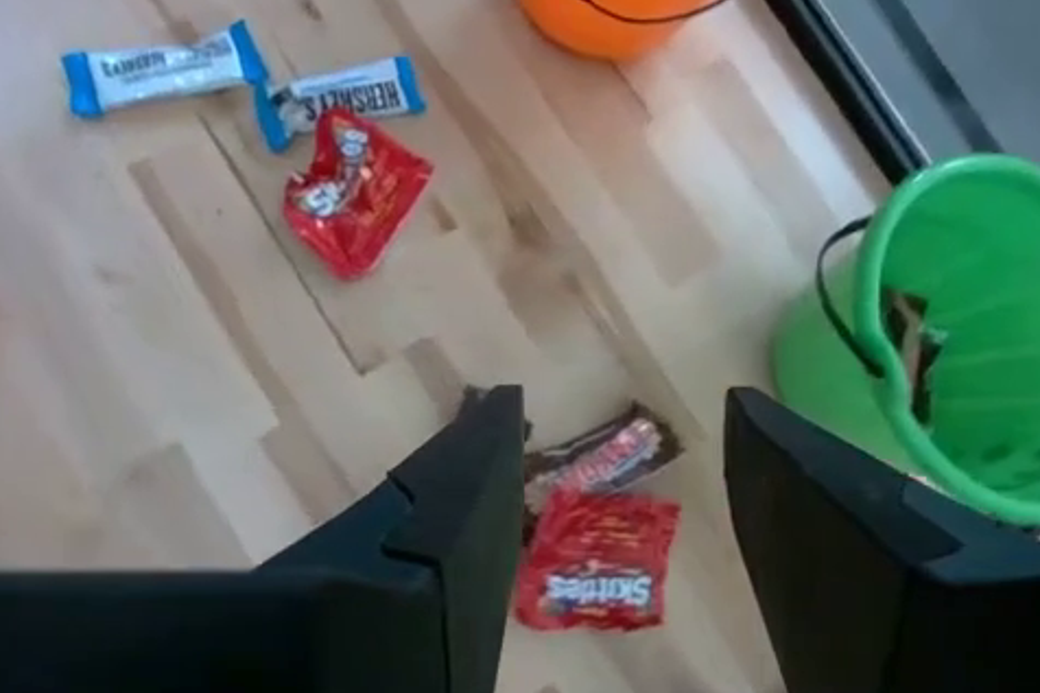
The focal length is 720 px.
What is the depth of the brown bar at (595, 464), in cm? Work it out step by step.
Physical size ≈ 3.2 cm
Opposite edges: (582, 435), (607, 491)
Size in the image = √((607 − 582)² + (491 − 435)²) = 61 px
Depth = focal length × physical size / size in the image = 720 × 3.2 / 61 = 37.8 cm
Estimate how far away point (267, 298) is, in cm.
36.5
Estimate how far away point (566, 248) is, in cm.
41.2
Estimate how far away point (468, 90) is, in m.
0.419
